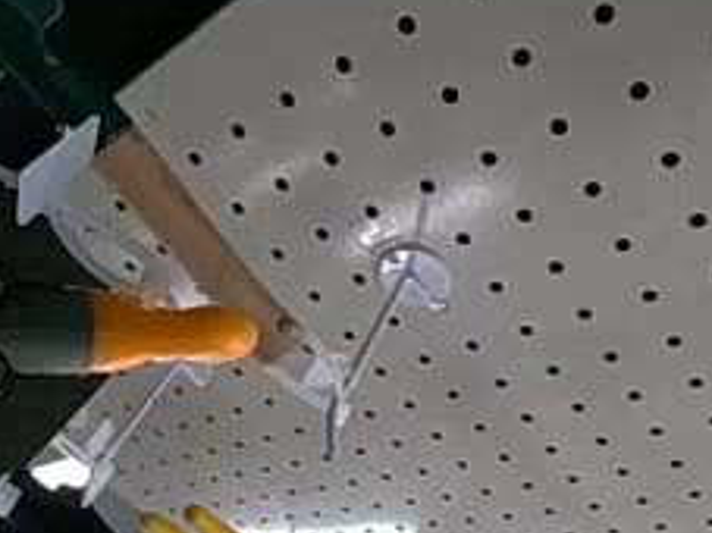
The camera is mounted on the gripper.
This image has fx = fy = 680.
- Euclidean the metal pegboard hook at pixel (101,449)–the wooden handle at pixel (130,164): 8.1 inches
